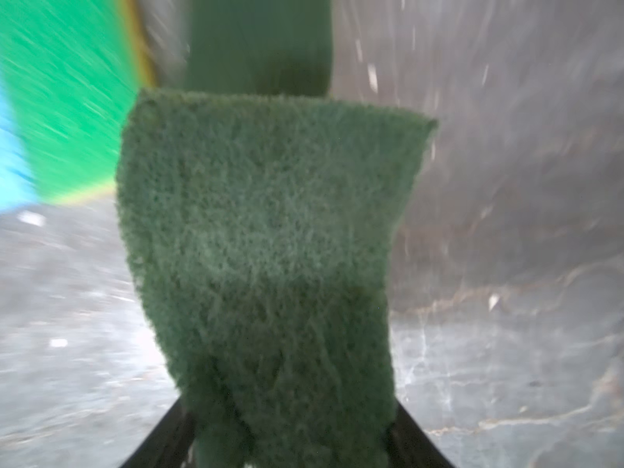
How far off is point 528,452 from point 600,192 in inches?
5.43

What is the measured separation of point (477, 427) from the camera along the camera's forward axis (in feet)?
0.520

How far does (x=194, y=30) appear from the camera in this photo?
133 mm

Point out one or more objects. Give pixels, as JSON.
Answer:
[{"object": "dark green sponge", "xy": [267, 243]}]

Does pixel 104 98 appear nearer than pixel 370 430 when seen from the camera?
No

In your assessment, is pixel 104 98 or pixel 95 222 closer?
pixel 104 98

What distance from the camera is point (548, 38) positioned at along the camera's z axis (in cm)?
13.9

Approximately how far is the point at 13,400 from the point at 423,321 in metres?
0.261

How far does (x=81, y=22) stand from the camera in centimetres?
11.3

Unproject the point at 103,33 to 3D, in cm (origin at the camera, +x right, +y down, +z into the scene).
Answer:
(-9.8, -8.8, 11.4)

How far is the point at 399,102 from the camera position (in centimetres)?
14.0

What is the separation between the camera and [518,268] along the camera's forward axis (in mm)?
150

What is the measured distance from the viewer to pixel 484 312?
0.498 ft

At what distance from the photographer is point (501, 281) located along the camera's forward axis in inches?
5.92

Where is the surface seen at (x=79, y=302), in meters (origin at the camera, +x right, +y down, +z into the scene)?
(-0.141, 0.039, 0.147)

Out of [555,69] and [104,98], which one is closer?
[104,98]

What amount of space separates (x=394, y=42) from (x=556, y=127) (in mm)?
90

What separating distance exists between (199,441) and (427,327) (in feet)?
0.411
